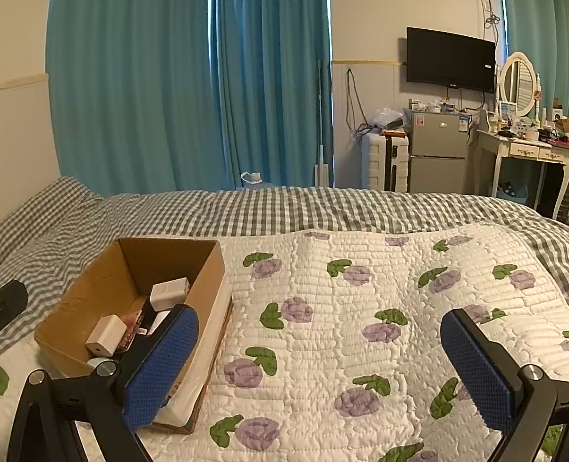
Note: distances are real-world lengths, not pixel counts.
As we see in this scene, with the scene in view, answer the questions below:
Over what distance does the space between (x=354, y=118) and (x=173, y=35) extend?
144.6cm

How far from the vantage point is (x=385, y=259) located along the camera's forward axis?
1.510 ft

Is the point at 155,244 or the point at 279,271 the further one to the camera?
the point at 279,271

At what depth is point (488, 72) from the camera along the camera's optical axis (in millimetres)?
1563

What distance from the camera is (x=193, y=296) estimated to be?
0.270 metres

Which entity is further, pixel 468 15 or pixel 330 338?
pixel 468 15

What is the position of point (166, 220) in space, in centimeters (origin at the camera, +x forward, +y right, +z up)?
(61.2, -26.3, 2.3)

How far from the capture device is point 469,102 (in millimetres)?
1747

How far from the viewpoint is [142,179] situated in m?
1.402

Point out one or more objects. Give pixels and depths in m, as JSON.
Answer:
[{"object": "box", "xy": [84, 298], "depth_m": 0.320}, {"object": "white floral quilt", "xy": [368, 331], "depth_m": 0.348}]

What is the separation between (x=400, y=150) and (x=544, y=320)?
1.650 metres

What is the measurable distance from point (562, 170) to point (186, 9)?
9.760ft

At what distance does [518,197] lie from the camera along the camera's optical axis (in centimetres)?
162.1

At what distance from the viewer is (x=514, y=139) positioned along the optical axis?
1.409 metres

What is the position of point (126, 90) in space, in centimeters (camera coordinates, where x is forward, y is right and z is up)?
(118.2, -81.5, 68.2)

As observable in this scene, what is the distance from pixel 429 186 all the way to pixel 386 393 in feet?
5.954

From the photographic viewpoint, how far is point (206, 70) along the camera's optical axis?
1921 millimetres

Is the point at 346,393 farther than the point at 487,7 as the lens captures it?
No
